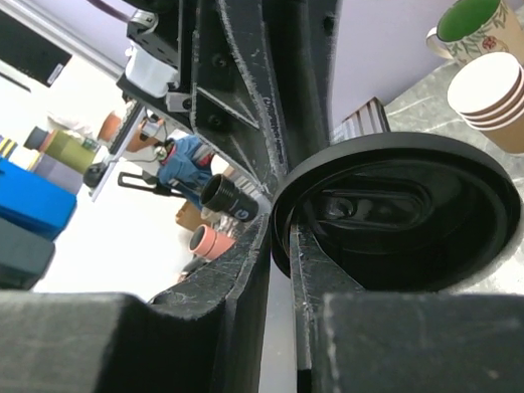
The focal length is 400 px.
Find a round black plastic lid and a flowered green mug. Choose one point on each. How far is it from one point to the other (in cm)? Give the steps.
Round black plastic lid: pixel (412, 210), depth ≈ 15.7 cm
Flowered green mug: pixel (480, 26), depth ≈ 62.1 cm
Offset in the image plane ≈ 35.2 cm
Depth offset = 62.1 - 15.7 = 46.4 cm
Total distance = √(offset in the image plane² + depth offset²) = √(35.2² + 46.4²) = 58.2 cm
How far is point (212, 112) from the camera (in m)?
0.195
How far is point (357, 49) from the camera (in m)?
0.781
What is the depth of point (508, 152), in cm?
53.9
